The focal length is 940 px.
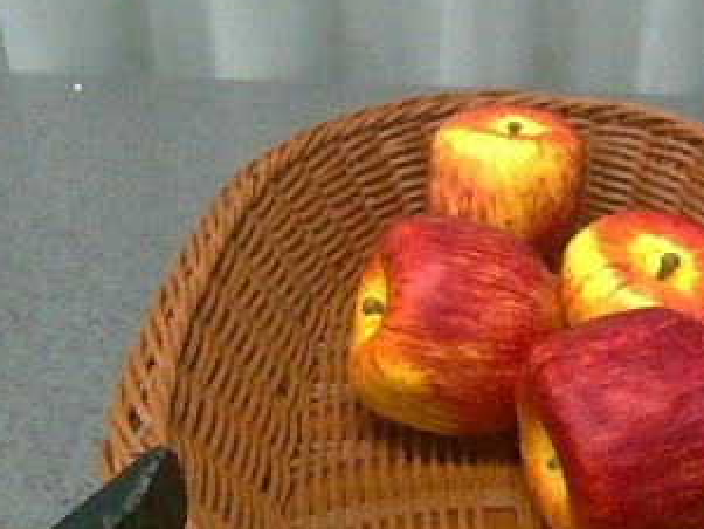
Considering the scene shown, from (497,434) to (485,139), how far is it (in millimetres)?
136

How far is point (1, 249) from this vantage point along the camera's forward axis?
473mm

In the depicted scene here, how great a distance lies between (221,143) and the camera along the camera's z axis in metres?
0.58

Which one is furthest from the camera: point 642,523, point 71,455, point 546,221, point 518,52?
point 518,52

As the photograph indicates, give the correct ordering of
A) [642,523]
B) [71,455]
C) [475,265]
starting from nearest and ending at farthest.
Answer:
[642,523]
[475,265]
[71,455]

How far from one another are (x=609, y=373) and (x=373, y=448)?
4.08 inches

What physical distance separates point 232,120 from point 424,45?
6.05 inches

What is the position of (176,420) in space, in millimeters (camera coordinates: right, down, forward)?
(-46, 42, 257)

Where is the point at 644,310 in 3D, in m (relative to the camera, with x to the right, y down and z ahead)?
(0.083, 0.013, 0.258)

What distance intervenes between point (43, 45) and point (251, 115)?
184mm

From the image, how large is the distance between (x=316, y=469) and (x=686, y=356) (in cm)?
12.7

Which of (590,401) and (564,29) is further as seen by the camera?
(564,29)

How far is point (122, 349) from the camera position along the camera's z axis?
1.292 feet

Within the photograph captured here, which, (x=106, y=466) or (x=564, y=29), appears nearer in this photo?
(x=106, y=466)

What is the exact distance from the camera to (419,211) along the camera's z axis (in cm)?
44.1

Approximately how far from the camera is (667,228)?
12.40 inches

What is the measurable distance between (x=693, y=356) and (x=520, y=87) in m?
0.47

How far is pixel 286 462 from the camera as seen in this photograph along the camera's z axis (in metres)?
0.30

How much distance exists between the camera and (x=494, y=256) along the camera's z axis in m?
0.29

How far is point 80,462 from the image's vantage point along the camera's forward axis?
335 millimetres

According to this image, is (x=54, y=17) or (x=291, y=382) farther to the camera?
(x=54, y=17)

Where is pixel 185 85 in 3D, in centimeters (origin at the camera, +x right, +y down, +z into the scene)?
(-11.5, -12.6, 68.1)

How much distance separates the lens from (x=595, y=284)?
0.977 feet
